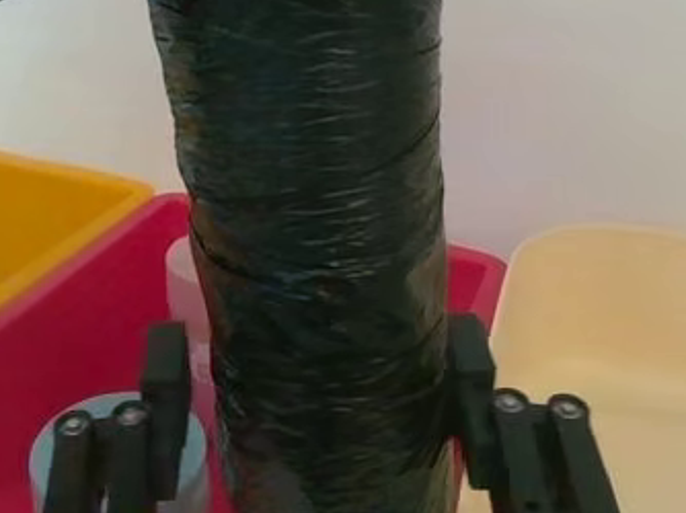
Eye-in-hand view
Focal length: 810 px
For this image, is the camera closer to pixel x=44, y=329 or not, when compared with pixel x=680, y=202? True or false?

true

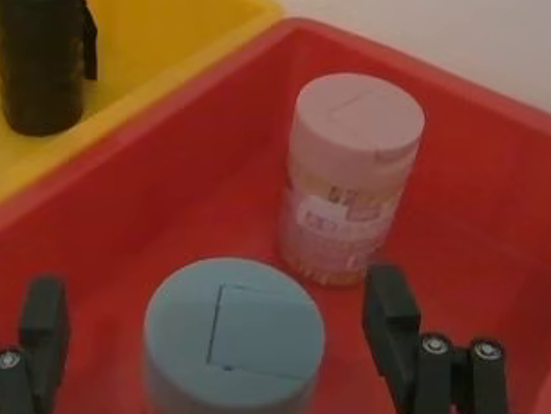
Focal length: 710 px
For this image, is the camera closer to pixel x=138, y=154 or not, when compared with pixel x=197, y=246? True or false?

true

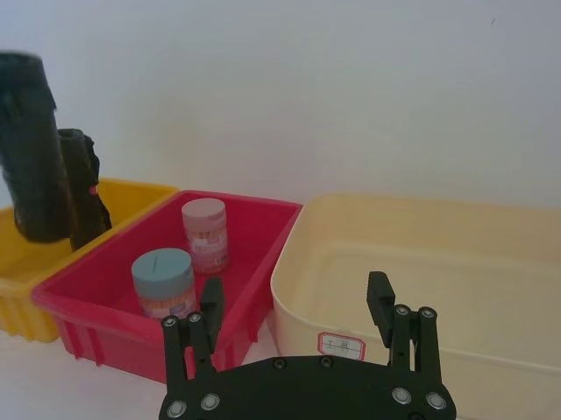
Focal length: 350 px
For this image, is the camera closer to pixel x=351, y=397 or not, when compared with pixel x=186, y=298? True or false?

true

